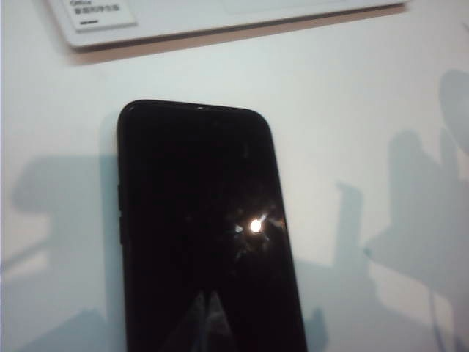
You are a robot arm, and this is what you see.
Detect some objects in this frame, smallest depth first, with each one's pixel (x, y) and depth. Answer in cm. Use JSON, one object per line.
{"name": "black smartphone", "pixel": [208, 262], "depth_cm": 15.0}
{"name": "silver laptop", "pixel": [83, 23], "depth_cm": 15.9}

